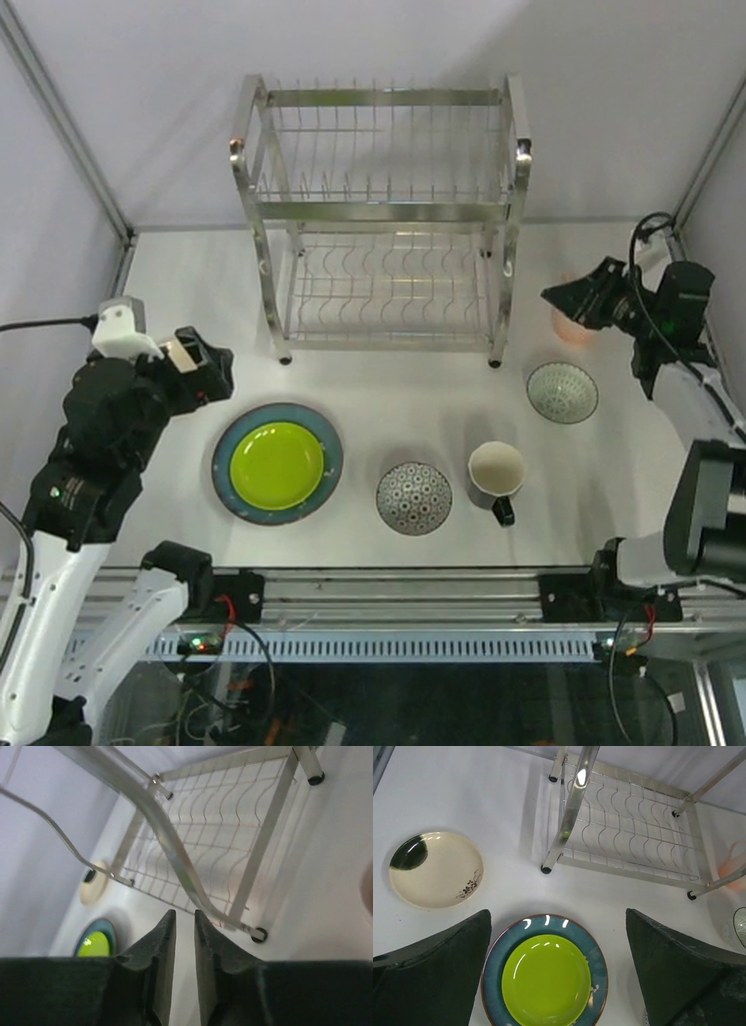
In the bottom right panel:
| closest to claw, the stacked plates near (546, 979) or the cream black-marked plate near (435, 868) | stacked plates |
